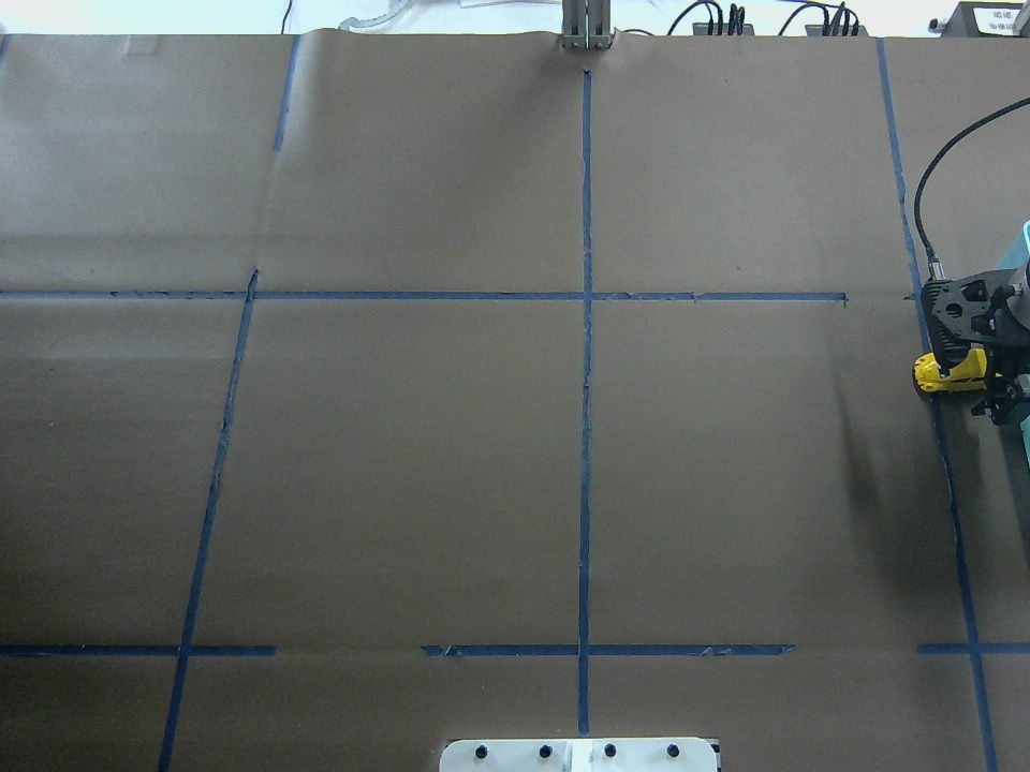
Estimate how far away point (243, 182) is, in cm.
94.5
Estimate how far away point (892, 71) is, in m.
1.025
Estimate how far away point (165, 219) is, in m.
0.930
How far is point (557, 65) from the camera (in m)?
1.020
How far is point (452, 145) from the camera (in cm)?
97.5
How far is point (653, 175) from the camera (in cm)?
96.6
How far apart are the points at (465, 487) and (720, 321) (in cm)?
35.2
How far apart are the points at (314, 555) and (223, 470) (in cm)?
14.4
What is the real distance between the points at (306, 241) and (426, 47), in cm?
32.8
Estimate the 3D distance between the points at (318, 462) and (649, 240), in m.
0.466
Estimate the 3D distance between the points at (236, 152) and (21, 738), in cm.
69.2
